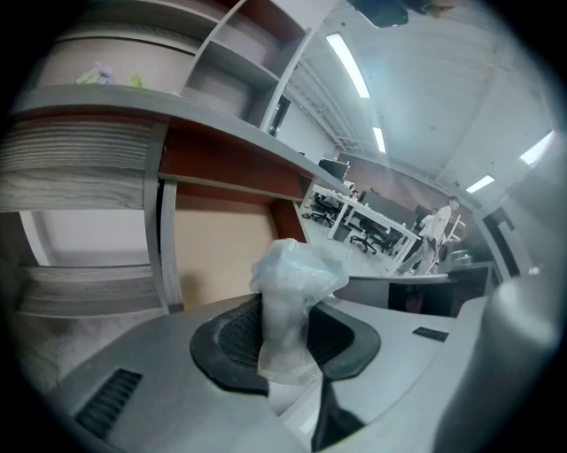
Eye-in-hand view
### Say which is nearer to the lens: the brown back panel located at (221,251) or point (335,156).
brown back panel located at (221,251)

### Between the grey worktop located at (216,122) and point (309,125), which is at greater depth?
point (309,125)

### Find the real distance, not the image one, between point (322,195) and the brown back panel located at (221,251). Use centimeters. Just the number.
340.6

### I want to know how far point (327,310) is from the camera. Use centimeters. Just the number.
7.4

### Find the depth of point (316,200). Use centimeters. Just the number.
339.4

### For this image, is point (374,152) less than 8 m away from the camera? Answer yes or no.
Yes.

